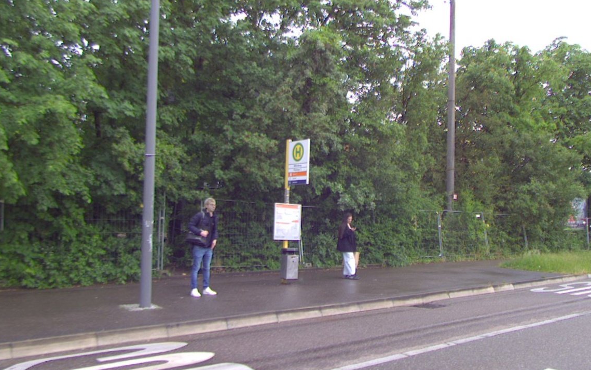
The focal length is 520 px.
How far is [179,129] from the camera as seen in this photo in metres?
15.1

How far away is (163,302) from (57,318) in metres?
1.99

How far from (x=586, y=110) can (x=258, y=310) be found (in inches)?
1158

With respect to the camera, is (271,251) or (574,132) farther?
(574,132)

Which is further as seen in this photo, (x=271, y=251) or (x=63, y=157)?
(x=271, y=251)

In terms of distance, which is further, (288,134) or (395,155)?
(395,155)

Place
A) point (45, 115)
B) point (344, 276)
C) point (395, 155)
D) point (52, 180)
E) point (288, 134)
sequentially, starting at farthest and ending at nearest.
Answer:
point (395, 155), point (288, 134), point (344, 276), point (45, 115), point (52, 180)

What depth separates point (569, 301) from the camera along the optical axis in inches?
431

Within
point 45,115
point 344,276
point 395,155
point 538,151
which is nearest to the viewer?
point 45,115

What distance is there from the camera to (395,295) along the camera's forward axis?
10.6m

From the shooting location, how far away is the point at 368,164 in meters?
17.4

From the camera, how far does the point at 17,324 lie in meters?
7.21

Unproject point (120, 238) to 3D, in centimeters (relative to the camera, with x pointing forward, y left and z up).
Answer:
(1259, 421, -125)

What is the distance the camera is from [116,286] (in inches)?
450

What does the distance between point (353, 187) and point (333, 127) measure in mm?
1990

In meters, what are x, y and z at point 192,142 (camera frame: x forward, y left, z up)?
(15.28, 2.98, 1.18)

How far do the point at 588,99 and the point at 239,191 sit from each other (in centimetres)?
2566

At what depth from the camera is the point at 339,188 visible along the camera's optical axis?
15.9 metres

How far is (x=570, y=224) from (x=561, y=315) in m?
20.1

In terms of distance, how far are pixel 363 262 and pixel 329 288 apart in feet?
19.9

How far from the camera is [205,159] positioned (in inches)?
596

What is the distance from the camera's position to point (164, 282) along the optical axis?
39.1 feet

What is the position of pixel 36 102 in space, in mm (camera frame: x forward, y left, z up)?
(9636, 4645, 1407)
